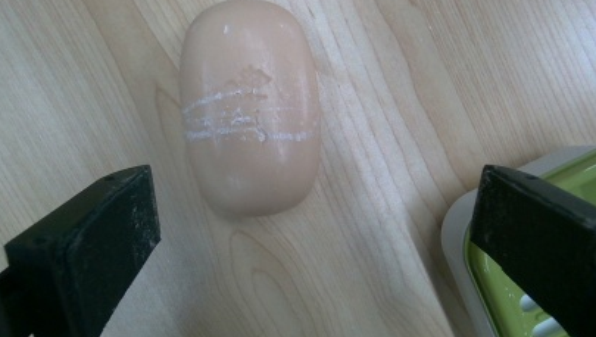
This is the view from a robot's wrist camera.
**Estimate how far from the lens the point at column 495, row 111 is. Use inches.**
Roughly 6.4 inches.

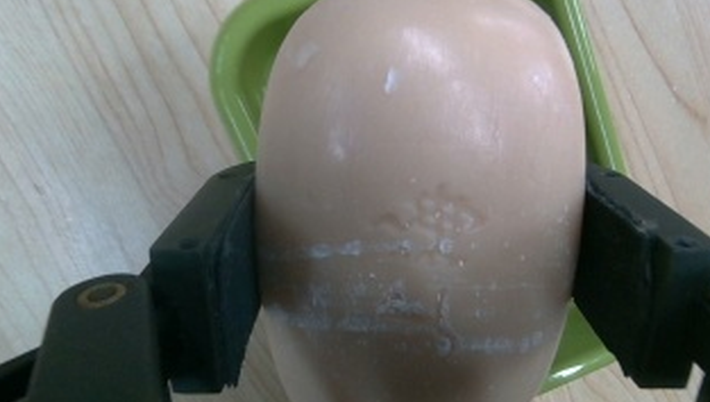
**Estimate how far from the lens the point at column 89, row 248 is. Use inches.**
Roughly 6.4 inches.

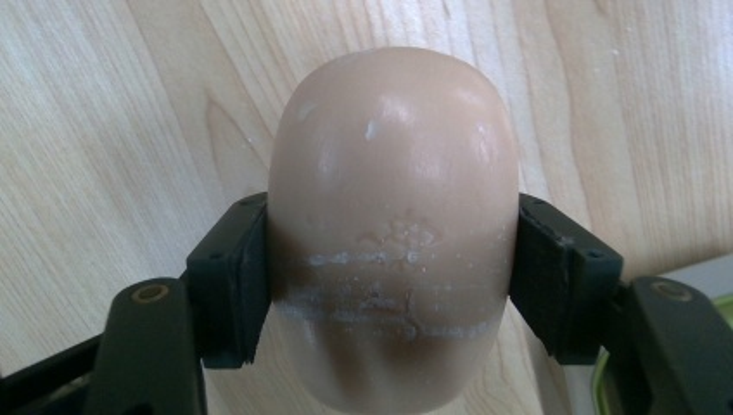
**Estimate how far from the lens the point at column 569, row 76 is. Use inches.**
Roughly 4.9 inches.

